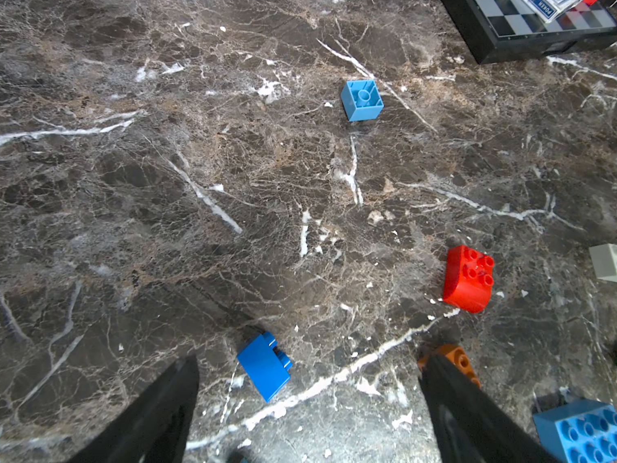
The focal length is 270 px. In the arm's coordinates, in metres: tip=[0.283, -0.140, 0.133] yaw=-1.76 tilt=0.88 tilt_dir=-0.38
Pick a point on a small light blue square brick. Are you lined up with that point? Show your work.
Small light blue square brick: at (363, 105)
Going straight down, the gripper lands at: (276, 351)
Gap right in the picture ≈ 0.083 m
Gap up in the picture ≈ 0.209 m
Picture right, in the arm's axes = (cos(yaw), sin(yaw)) = (cos(-1.76), sin(-1.76)) = (-0.188, -0.982)
Picture up, in the arm's axes = (-sin(yaw), cos(yaw)) = (0.982, -0.188)
Move = gap right × picture right + gap up × picture up = 0.083 × (-0.188, -0.982) + 0.209 × (0.982, -0.188) = (0.190, -0.121) m
New position = tip + move = (0.283, -0.140) + (0.190, -0.121) = (0.473, -0.261) m
Distance to move = √(0.190² + (-0.121)²) = 0.225 m
Lined up (within 0.02 m)? 0.225 ≥ 0.02, so no
